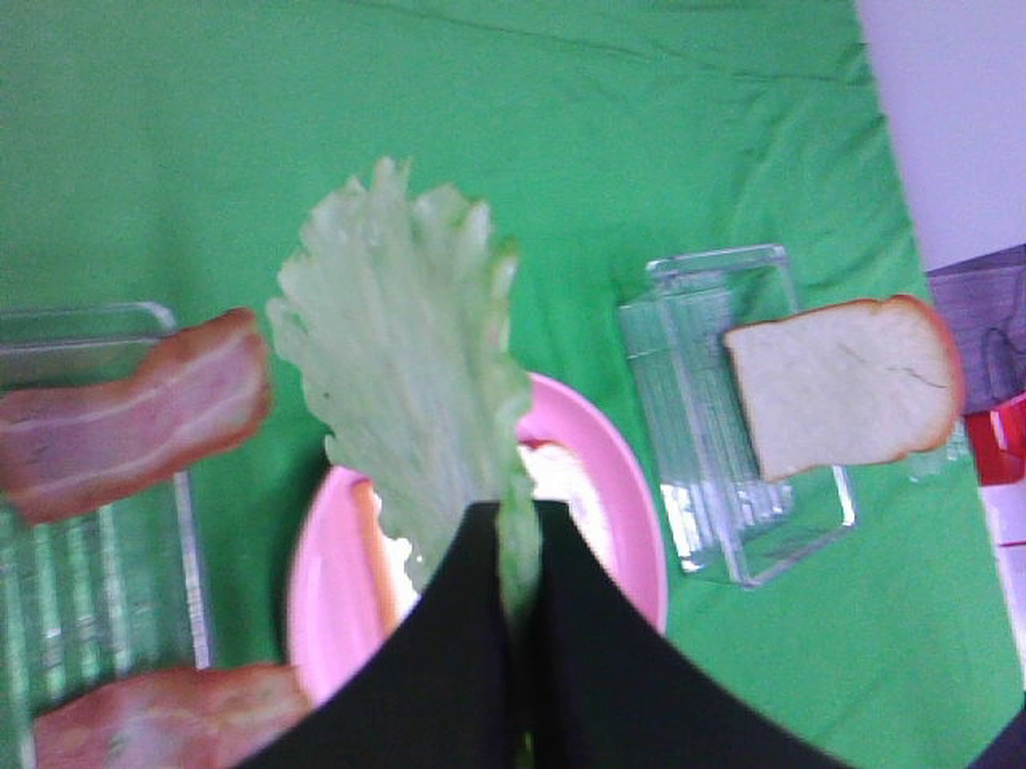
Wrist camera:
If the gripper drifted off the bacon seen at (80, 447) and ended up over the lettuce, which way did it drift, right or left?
Right
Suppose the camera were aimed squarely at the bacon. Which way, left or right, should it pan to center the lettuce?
Right
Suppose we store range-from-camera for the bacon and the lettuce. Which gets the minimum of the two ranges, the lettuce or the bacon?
The lettuce
